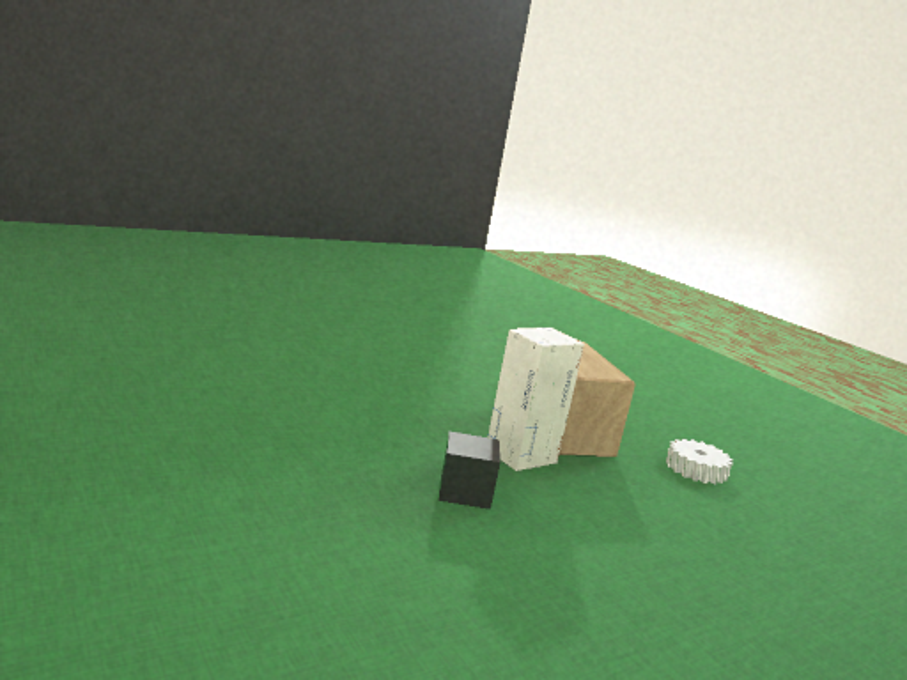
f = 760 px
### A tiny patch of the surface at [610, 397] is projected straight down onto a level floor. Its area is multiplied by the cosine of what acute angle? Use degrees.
90°

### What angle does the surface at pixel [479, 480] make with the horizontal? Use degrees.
90°

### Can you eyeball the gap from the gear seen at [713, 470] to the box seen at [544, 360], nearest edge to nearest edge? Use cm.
8.3 cm

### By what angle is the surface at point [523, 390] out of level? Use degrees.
89°

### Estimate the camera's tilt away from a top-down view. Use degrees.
73°

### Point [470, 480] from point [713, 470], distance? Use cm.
18.3 cm

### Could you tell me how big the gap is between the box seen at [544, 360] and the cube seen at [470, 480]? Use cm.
2.8 cm

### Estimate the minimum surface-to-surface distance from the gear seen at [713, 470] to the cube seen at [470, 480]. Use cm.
14.1 cm

